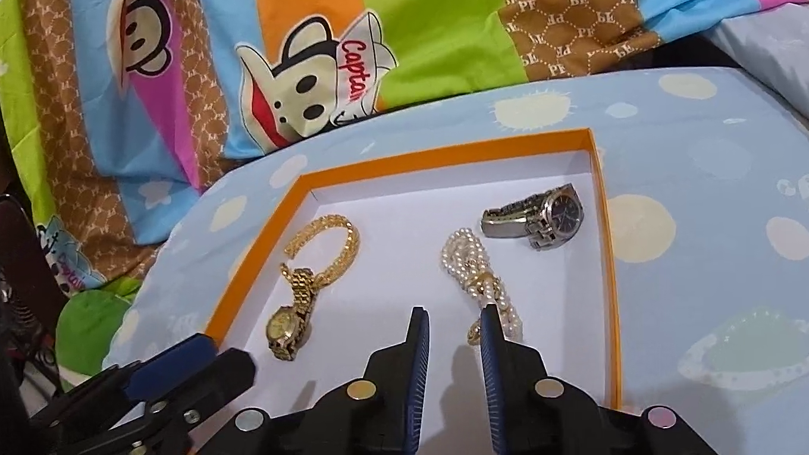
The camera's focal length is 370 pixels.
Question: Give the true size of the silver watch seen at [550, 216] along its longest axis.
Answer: The overall length of the silver watch seen at [550, 216] works out to 1.9 in.

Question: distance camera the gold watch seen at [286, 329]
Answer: The estimated depth of the gold watch seen at [286, 329] from the camera is 7.1 in.

